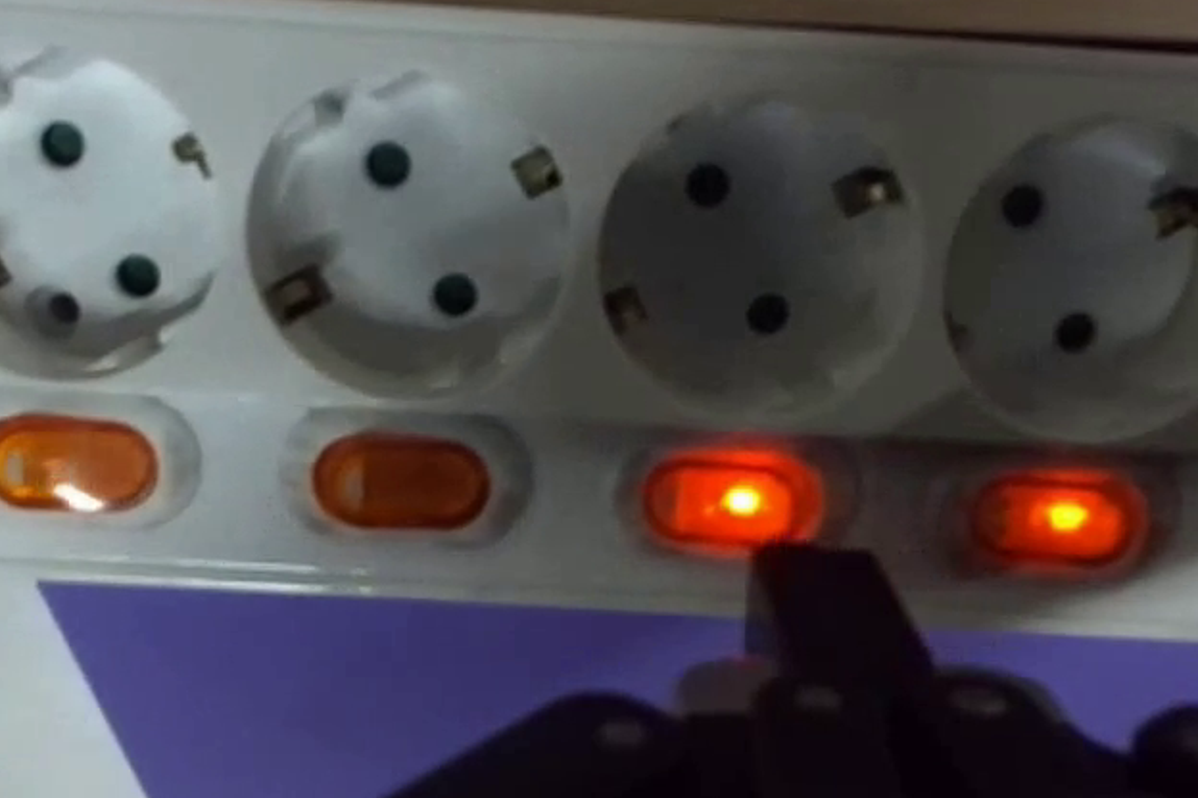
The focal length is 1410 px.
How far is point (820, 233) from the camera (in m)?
0.19
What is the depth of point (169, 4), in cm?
16.0
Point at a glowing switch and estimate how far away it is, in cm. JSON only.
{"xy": [732, 499], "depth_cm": 17.8}
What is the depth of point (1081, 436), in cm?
17.7
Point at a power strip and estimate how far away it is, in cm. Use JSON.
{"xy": [932, 411], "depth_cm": 17.6}
